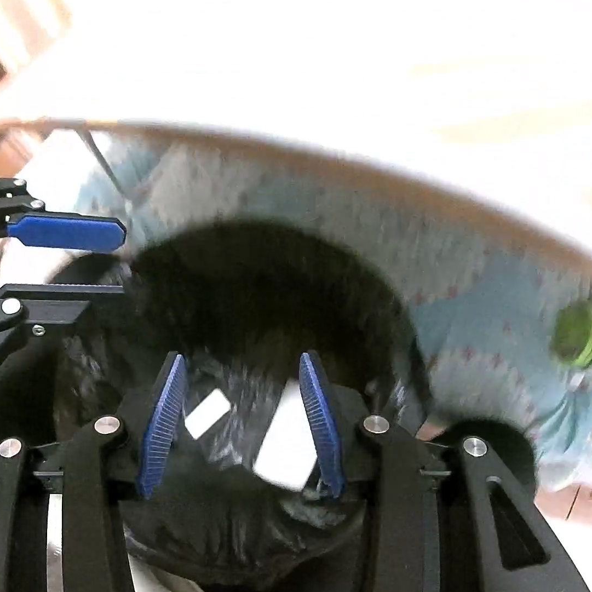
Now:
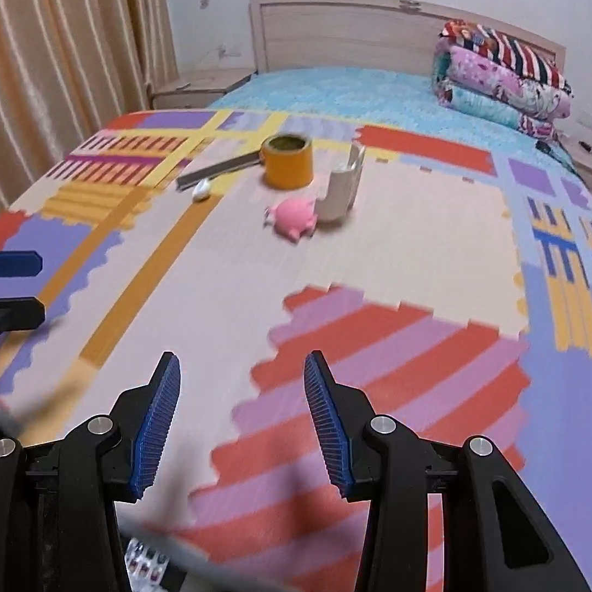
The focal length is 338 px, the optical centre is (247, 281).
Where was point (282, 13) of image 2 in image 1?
out of view
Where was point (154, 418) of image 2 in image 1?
on the gripper
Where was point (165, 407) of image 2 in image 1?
on the gripper
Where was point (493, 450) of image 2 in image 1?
on the gripper
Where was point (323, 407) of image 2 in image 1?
on the gripper
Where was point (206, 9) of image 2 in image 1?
out of view
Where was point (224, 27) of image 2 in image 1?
out of view
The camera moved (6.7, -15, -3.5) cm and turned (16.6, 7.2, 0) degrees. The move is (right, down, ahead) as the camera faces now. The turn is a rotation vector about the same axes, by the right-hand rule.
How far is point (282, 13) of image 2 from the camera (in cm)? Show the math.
Same point in image 1: out of view, so can't triangulate
Depth by eye ~ 145.5 cm
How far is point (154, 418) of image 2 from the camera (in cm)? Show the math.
Same point in image 1: it moves with the camera, so can't triangulate
Depth by eye ~ 8.6 cm
